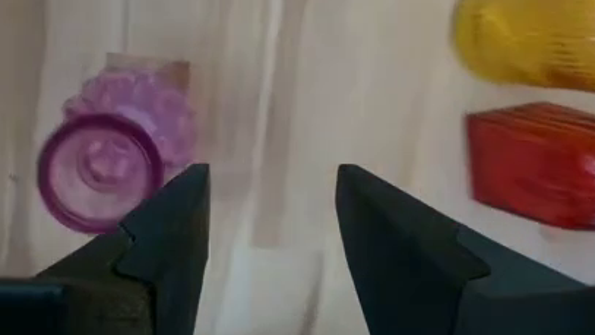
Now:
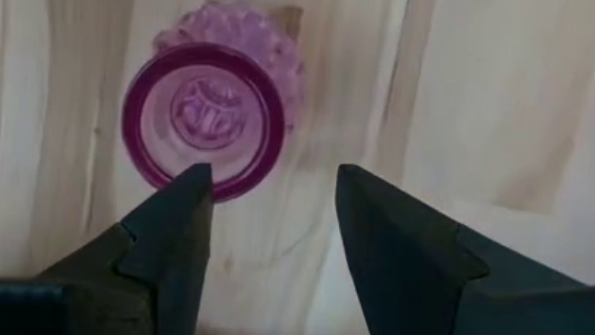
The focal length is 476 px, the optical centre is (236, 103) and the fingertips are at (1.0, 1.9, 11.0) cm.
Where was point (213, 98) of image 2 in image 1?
[112, 152]
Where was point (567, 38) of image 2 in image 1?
[403, 76]
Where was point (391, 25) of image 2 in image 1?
[265, 72]
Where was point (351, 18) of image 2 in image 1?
[232, 68]
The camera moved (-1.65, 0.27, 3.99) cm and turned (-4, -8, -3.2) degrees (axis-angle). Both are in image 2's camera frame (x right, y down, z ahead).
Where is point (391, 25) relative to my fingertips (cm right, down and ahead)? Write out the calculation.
In image 1: (265, 72)
Lens distortion: small
Without the rotation = (265, 72) rotated by (4, 8, 3.2) degrees = (336, 41)
Disparity in x = 336 - 391 = -55 px
Pixels from centre = 336 - 236 = 100 px
Depth = (focal length · move right - pixels from centre · move ahead) / disparity = (476 · (-1.65) - 100 · 3.99) / (-55) = (-785.4 - 399) / (-55) = -1184.4 / (-55) = 21.5 cm
Right of the camera = (x - centre x) · depth / focal length = (391 - 236) · 21.5 / 476 = 7.0 cm
Down from the camera = (y - centre y) · depth / focal length = (25 - 103) · 21.5 / 476 = -3.5 cm
Offset = (right, down, depth) - fingertips = (7.0, -3.5, 21.5) - (1.0, 1.9, 11.0) = (6.0, -5.4, 10.5) cm
Between the fingers? no
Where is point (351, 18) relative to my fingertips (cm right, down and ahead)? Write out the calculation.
In image 1: (232, 68)
Lens distortion: small
Without the rotation = (232, 68) rotated by (4, 8, 3.2) degrees = (302, 36)
Disparity in x = 302 - 351 = -49 px
Pixels from centre = 302 - 236 = 66 px
Depth = (focal length · move right - pixels from centre · move ahead) / disparity = (476 · (-1.65) - 66 · 3.99) / (-49) = (-785.4 - 263.34) / (-49) = -1048.74 / (-49) = 21.4 cm
Right of the camera = (x - centre x) · depth / focal length = (351 - 236) · 21.4 / 476 = 5.2 cm
Down from the camera = (y - centre y) · depth / focal length = (18 - 103) · 21.4 / 476 = -3.8 cm
Offset = (right, down, depth) - fingertips = (5.2, -3.8, 21.4) - (1.0, 1.9, 11.0) = (4.2, -5.7, 10.4) cm
Between the fingers? no
